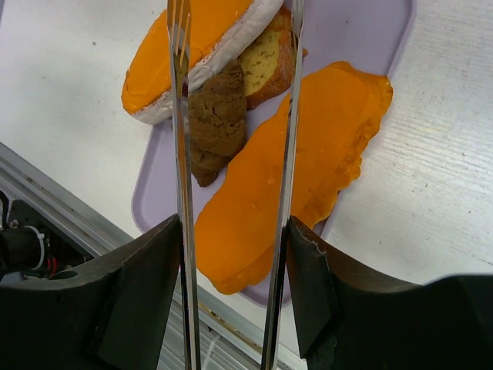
Input: Along the image's horizontal, which way should someone push the long loaf located at (331, 131) to move it toward the croissant located at (219, 116), left or right?
Output: Left
Input: If a divider is placed between the croissant located at (219, 116) and the long loaf located at (331, 131), on which side of it in the image does the long loaf located at (331, 131) end up, right or left?
Output: Right
